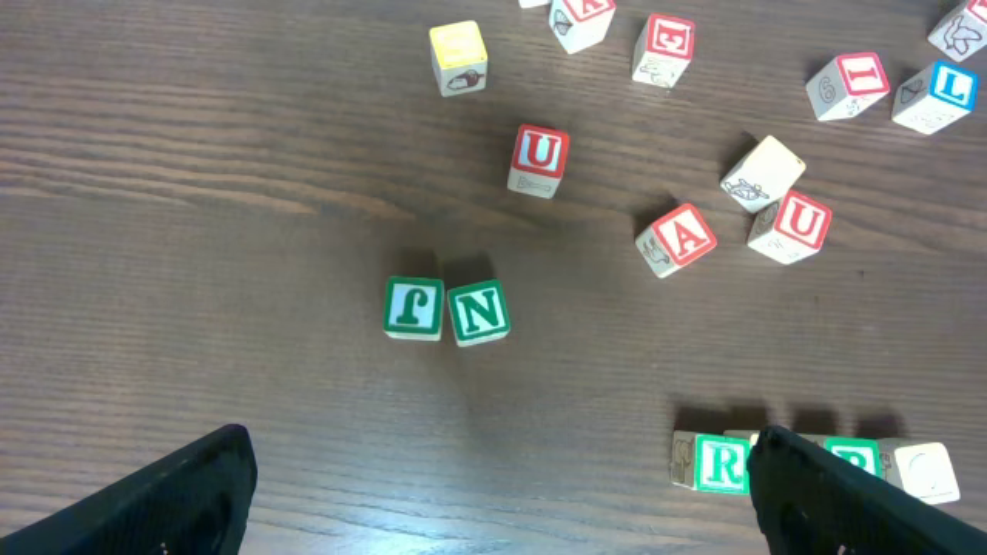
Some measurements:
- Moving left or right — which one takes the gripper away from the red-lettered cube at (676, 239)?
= left
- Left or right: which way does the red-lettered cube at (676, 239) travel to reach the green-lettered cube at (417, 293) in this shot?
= left
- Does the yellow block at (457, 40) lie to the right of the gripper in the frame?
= No.
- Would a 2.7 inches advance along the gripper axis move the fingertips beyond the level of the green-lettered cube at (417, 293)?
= No.
